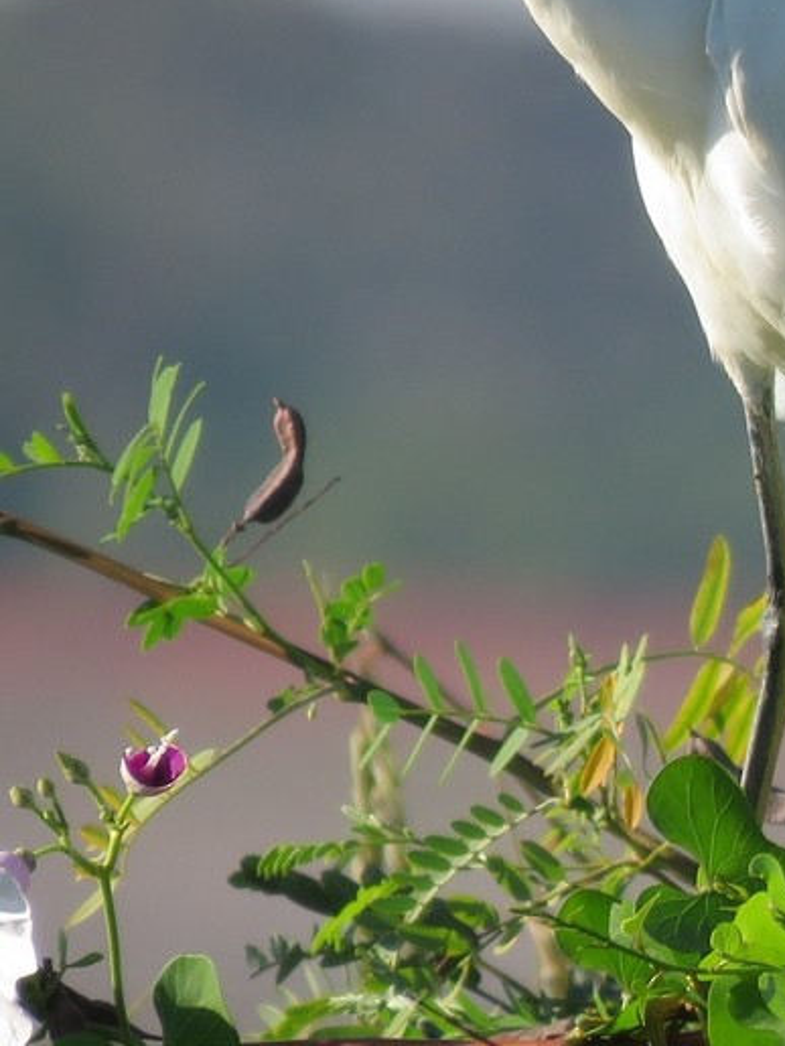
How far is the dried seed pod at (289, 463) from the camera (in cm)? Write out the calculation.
Endpoints: (281, 399), (238, 532)
Real size ≈ 3.8 cm
Size in the image = √((281 − 238)² + (532 − 399)²) = 140 px
Focal length ≈ 30840 px
Depth = focal length × real size ÷ size in the image = 30840 × 3.8 ÷ 140 = 837.1 cm
